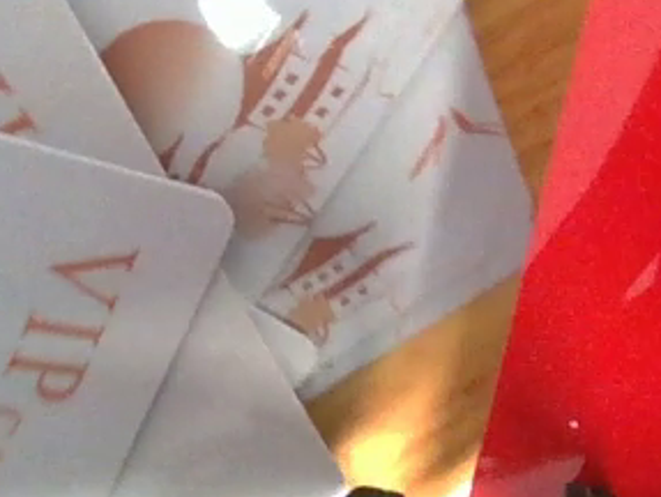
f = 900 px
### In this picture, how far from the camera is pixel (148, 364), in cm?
8.7

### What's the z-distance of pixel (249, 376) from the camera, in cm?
9.2

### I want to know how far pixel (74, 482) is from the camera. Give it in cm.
9.0

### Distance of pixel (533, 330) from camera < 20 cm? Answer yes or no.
Yes.

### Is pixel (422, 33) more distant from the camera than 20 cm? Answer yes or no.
No.

